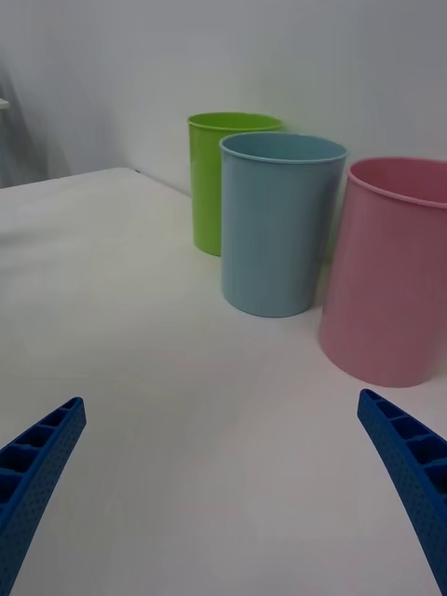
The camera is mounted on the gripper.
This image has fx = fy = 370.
**Measure the light blue bin seen at (277, 228) for me, longest side.
A) 12.8 centimetres B) 56.2 centimetres C) 117.7 centimetres D) 26.9 centimetres**
D) 26.9 centimetres

**More than 30 centimetres wide: is that true of the light blue bin seen at (277, 228)?
A) No B) Yes**
A) No

**closer to camera: the light blue bin seen at (277, 228) or the pink bin seen at (392, 280)?
A) the pink bin B) the light blue bin**
A) the pink bin

